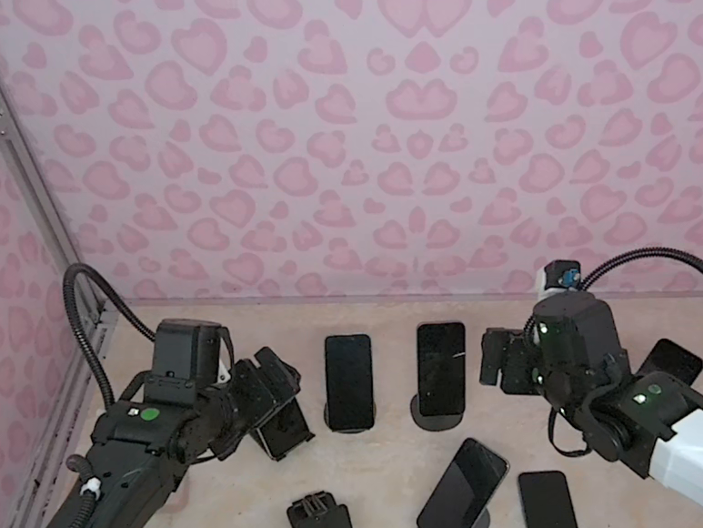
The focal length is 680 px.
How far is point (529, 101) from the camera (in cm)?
98.7
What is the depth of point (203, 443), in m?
0.62
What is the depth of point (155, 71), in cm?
93.6
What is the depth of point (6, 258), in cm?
100.8
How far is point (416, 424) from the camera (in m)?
1.06
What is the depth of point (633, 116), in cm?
100.4
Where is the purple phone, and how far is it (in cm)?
(552, 525), 94.7 cm
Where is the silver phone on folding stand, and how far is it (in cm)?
(348, 393), 99.9 cm
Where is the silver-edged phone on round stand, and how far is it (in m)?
(444, 340), 0.982 m
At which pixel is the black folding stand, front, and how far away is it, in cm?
(322, 524), 86.4 cm
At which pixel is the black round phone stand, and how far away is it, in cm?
(435, 422), 106.9 cm
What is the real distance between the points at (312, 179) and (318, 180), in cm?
1.0
